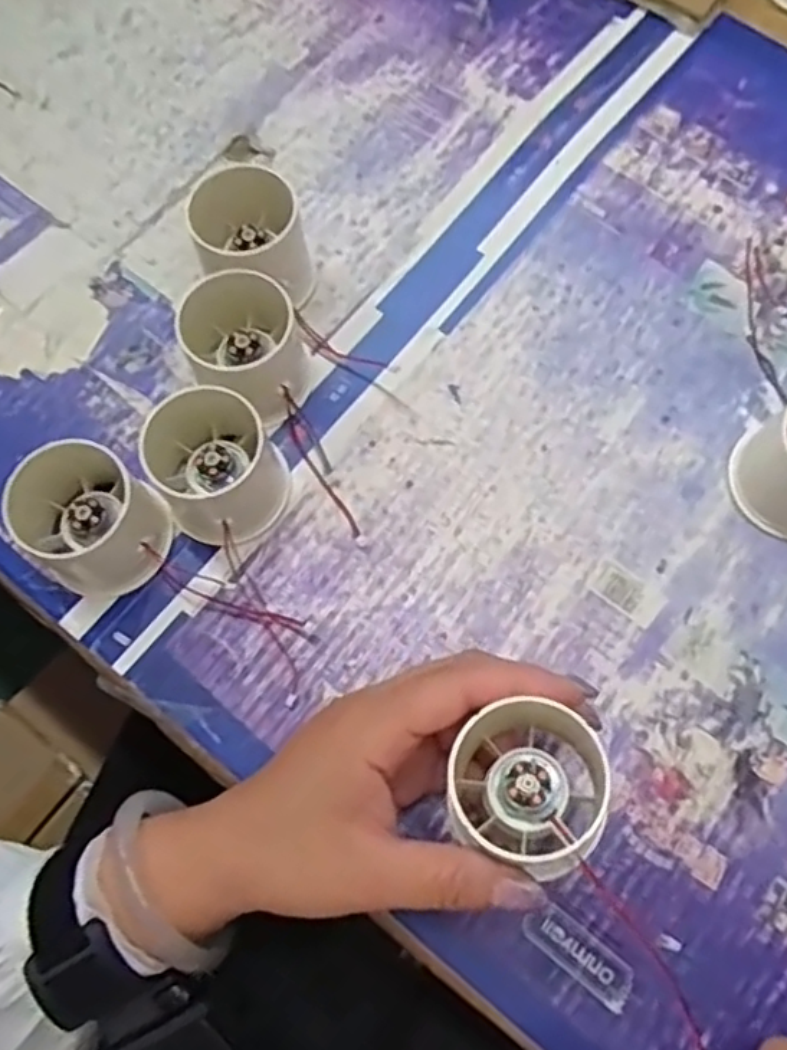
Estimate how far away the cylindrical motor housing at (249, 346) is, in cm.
39.0
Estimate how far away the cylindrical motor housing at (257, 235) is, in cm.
40.9
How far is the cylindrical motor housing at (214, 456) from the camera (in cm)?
36.9
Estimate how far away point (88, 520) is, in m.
0.335
